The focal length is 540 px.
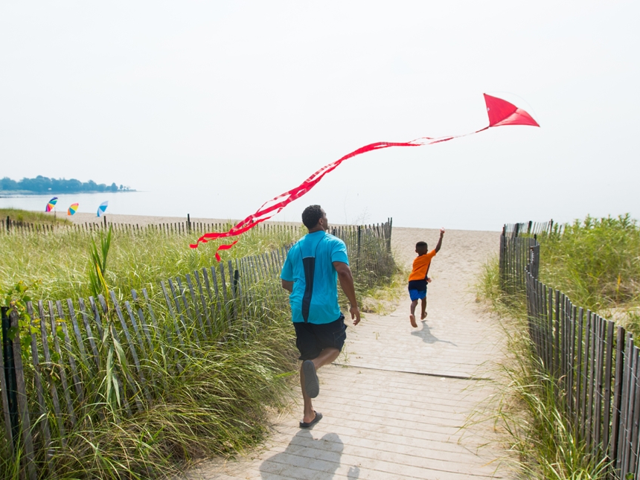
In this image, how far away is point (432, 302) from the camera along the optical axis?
36.6 ft

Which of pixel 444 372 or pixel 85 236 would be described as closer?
pixel 444 372

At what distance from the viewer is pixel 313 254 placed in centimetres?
442

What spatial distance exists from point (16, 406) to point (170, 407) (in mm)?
1052

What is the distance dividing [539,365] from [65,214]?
53513mm

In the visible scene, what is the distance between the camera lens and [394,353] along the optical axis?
6.77 m

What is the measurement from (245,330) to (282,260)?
7.68ft

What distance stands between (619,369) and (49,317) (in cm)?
334

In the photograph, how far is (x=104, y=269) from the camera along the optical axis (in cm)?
520

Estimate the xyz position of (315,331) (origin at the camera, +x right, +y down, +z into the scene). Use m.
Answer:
(-0.05, 0.75, 4.45)

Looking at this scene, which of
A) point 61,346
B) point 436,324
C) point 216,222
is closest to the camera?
point 61,346

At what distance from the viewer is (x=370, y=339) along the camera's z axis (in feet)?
24.3

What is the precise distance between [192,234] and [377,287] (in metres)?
4.07

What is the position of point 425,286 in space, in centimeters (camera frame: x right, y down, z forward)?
(155, 69, 828)

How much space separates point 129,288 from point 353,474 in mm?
3236

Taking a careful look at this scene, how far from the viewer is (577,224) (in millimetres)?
14204

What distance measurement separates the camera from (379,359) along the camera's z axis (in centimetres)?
648

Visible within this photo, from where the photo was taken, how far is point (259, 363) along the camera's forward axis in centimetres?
512

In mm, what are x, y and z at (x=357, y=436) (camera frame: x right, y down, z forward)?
(283, 1546, 4299)

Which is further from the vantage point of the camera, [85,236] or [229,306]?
[85,236]

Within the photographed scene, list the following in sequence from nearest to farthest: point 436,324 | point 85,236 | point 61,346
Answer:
point 61,346
point 436,324
point 85,236

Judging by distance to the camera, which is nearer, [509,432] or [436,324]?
[509,432]

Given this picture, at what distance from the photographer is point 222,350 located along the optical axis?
16.0 ft
